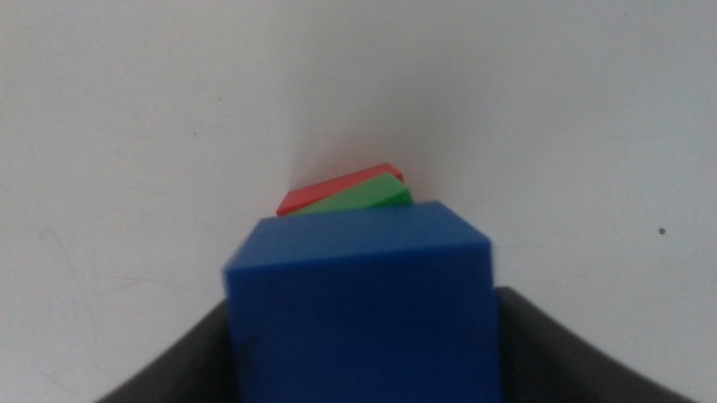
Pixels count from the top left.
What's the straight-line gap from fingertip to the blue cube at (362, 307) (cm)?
About 2.2 cm
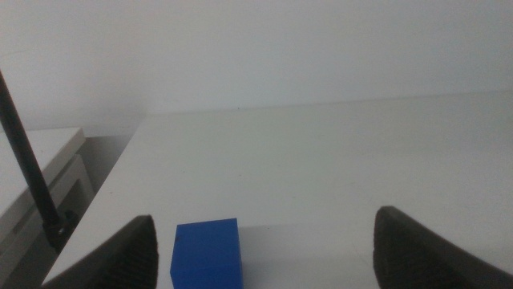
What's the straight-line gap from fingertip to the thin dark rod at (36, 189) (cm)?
About 44.9 cm
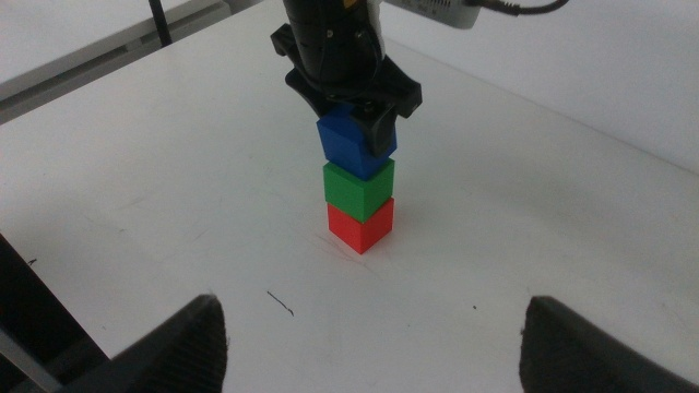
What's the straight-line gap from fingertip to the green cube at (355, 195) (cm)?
About 34.5 cm
